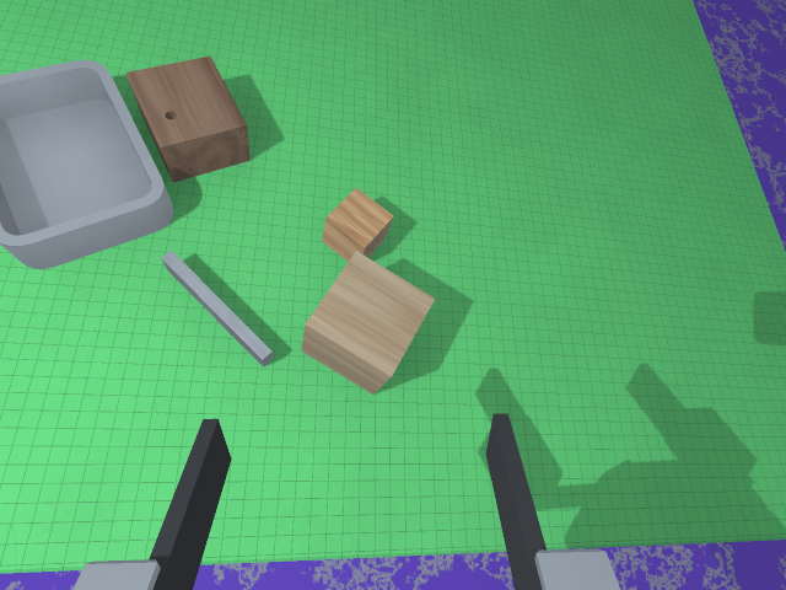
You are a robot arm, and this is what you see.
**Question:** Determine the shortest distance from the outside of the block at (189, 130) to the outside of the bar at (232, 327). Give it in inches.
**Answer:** 2.7 in

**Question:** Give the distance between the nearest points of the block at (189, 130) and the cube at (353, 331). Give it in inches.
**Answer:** 5.2 in

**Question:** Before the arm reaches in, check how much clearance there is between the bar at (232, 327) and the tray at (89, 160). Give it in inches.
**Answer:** 1.2 in

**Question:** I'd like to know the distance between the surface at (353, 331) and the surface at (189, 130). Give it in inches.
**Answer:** 7.4 in

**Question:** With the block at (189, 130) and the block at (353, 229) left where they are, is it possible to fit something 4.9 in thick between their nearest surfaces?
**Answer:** no

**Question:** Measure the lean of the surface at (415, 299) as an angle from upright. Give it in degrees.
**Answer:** 90°

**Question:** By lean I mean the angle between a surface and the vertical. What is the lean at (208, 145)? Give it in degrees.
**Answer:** 0°

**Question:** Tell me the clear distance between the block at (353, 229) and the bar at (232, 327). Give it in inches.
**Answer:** 3.5 in

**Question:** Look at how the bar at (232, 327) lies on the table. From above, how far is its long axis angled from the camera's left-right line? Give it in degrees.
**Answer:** 42°

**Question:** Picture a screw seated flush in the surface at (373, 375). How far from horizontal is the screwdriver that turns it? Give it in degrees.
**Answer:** 0°

